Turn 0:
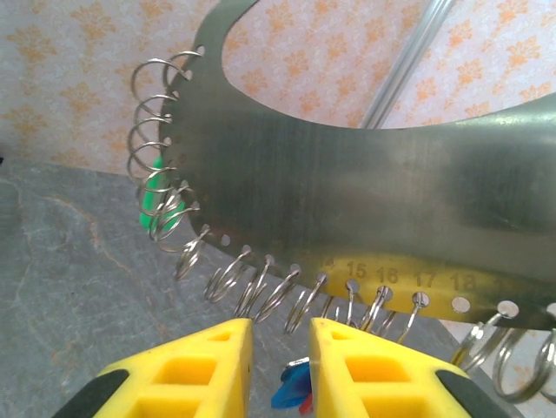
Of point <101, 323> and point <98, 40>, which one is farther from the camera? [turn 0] I think point <98, 40>.
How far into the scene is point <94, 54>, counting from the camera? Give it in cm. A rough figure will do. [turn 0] Estimated at 54 centimetres.
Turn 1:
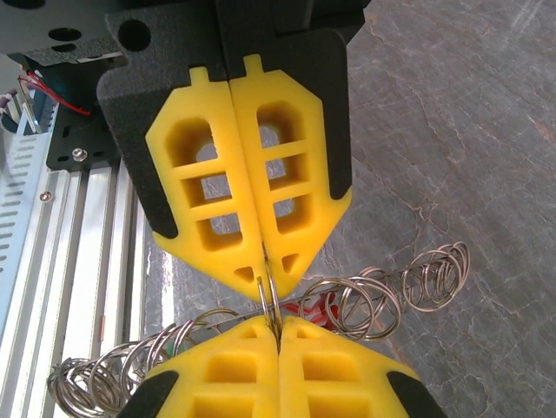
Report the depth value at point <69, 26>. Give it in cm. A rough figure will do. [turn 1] 7 centimetres from the camera.
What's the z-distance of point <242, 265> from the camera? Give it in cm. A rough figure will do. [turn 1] The camera is 9 centimetres from point <242, 265>.
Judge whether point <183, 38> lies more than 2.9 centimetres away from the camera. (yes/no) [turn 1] yes
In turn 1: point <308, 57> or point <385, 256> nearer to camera It looks like point <308, 57> is nearer.
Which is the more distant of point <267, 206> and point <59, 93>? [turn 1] point <59, 93>
